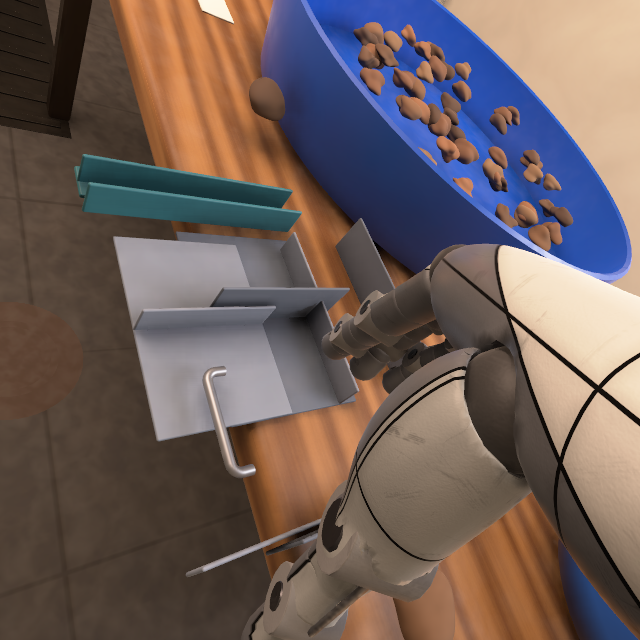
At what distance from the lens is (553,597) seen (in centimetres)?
46.5

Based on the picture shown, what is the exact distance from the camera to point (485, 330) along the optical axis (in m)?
0.092

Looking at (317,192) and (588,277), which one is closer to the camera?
(588,277)

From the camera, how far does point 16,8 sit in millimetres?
1513

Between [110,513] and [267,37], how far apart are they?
0.914 meters

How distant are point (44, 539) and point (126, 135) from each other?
1210mm

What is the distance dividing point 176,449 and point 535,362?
1.094m

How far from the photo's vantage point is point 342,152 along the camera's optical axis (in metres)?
0.553

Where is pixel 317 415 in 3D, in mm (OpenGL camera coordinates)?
(-2, -89, -422)

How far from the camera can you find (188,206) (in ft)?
1.434

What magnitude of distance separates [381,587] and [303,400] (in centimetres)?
31.7

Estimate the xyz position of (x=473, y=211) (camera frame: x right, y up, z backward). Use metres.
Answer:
(0.175, 0.124, -0.517)

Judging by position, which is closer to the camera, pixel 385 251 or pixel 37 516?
pixel 385 251

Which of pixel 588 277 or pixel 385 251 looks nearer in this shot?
pixel 588 277

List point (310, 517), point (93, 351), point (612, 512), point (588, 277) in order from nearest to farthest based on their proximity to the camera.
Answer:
point (612, 512)
point (588, 277)
point (310, 517)
point (93, 351)

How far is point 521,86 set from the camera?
103.4 centimetres

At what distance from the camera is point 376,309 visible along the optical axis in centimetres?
17.2

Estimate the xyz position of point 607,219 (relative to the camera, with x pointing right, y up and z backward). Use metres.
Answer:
(0.562, 0.197, -0.888)

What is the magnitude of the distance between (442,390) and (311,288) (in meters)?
0.343

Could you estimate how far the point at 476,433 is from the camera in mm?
81

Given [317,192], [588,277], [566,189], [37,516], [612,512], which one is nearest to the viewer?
[612,512]

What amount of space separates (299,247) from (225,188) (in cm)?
10.0

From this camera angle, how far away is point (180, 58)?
0.600 meters
